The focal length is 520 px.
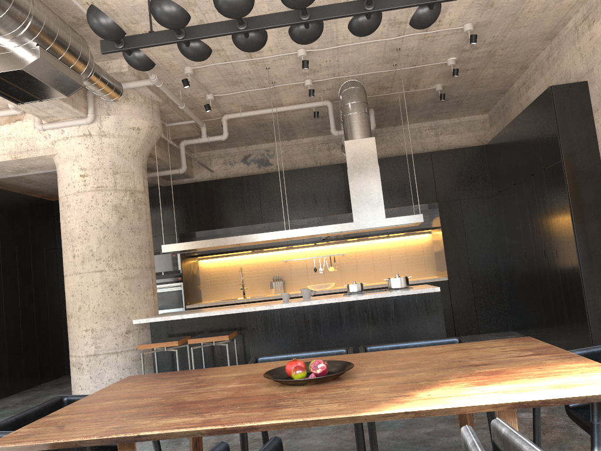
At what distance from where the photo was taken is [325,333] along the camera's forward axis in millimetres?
5780

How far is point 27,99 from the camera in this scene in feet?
15.1

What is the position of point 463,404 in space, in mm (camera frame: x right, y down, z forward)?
(557, 611, 1774)

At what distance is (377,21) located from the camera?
8.92 feet

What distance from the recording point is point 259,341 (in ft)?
19.2

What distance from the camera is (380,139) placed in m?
9.71

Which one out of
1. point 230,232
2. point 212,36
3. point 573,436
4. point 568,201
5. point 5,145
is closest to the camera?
point 212,36

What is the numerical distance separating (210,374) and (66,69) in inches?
117

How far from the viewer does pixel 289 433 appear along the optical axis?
4.19 meters

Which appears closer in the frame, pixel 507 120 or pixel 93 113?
pixel 93 113

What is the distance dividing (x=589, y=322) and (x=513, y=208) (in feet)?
7.66

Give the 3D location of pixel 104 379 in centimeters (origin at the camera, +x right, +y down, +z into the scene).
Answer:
(-224, 176, 594)

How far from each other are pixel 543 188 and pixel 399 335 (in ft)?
8.37

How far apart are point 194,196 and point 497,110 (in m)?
5.42

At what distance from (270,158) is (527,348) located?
7670mm

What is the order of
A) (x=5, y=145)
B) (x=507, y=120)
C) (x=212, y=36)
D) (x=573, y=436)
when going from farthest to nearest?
1. (x=507, y=120)
2. (x=5, y=145)
3. (x=573, y=436)
4. (x=212, y=36)

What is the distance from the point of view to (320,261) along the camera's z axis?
31.4 feet

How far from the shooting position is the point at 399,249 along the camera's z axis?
9.49m

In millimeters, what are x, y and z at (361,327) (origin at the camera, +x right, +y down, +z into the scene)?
(671, 1131, 5749)

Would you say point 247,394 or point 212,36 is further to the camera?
point 212,36

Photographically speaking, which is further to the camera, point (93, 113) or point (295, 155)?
point (295, 155)

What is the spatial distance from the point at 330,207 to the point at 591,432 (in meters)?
6.75

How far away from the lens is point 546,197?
6.26m
